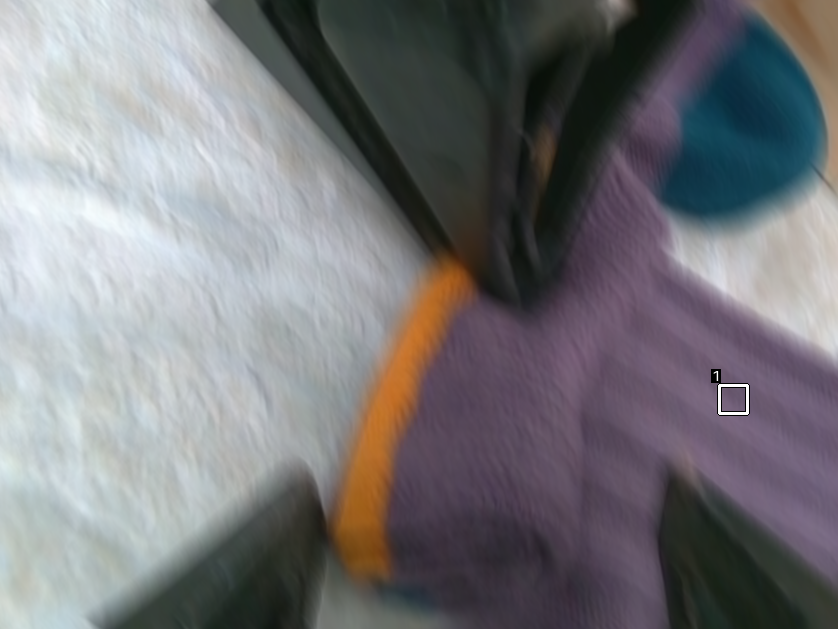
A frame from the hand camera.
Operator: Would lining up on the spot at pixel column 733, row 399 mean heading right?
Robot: Yes
